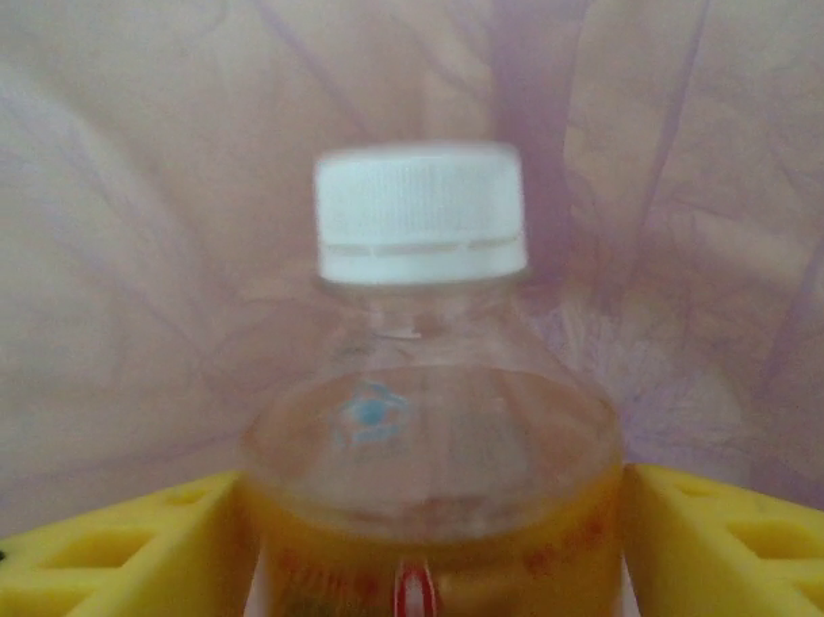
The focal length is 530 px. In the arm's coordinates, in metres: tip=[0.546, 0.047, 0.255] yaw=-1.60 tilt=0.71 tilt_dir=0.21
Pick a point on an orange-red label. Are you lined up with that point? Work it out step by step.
Orange-red label: at (420, 585)
Where the gripper would land if lowered vertically: (440, 492)
Gap right in the image: about 0.002 m
Gap up in the image: about -0.009 m
Image right, in the arm's axes = (cos(yaw), sin(yaw)) = (cos(-1.60), sin(-1.60)) = (-0.029, -1.000)
Image up, in the arm's axes = (-sin(yaw), cos(yaw)) = (1.000, -0.029)
Move = gap right * image right + gap up * image up = 0.002 * (-0.029, -1.000) + (-0.009) * (1.000, -0.029) = (-0.009, -0.002) m
Goal = tip + move = (0.546, 0.047) + (-0.009, -0.002) = (0.537, 0.045) m
Distance to move = sqrt((-0.009)^2 + (-0.002)^2) = 0.009 m
Lined up (within 0.02 m)? 0.009 < 0.02, so yes
